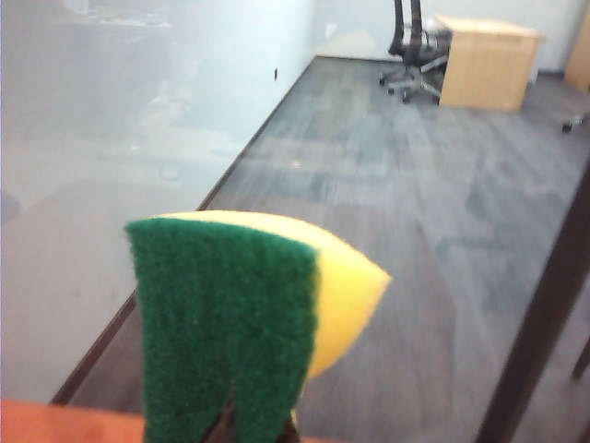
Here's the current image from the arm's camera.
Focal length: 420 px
**Question:** If I'm looking through this camera, how far away is the point at (x=3, y=60)? Roughly is fine. Answer in a sentence.
**Answer:** It's 0.76 m away.

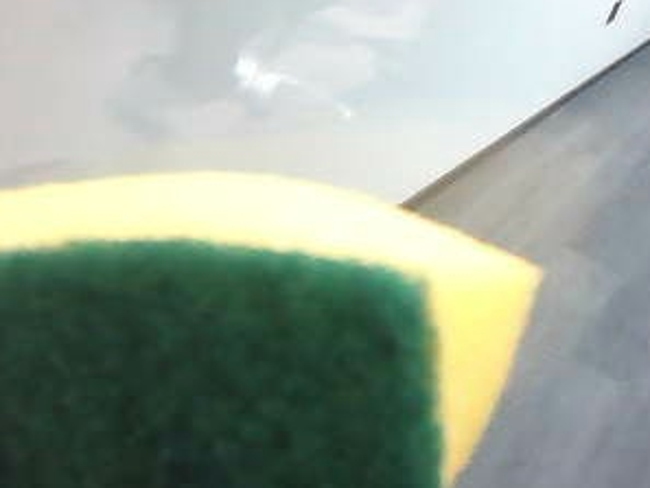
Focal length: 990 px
**Question:** If I'm looking through this camera, how far away is the point at (x=596, y=440)? Roughly is fine. Answer in a sentence.
**Answer:** It's 1.88 m away.

